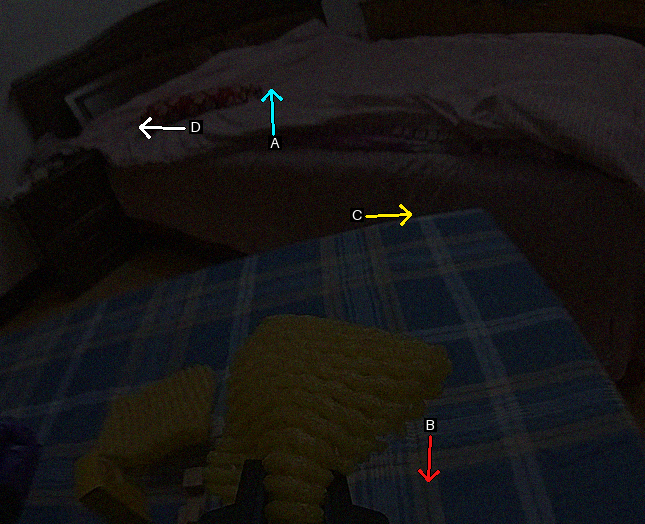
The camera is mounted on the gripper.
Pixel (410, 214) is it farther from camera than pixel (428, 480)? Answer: Yes
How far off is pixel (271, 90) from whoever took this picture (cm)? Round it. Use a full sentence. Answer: Looking through the camera, pixel (271, 90) is about 157 cm away.
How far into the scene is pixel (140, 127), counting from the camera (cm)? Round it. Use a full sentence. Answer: The estimated depth of pixel (140, 127) from the camera is 160 cm.
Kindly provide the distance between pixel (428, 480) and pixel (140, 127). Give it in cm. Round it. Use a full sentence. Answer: The segment joining pixel (428, 480) and pixel (140, 127) has a length of 173 cm.
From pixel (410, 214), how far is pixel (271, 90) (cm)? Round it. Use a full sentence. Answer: A straight line from pixel (410, 214) to pixel (271, 90) would be 97 cm long.
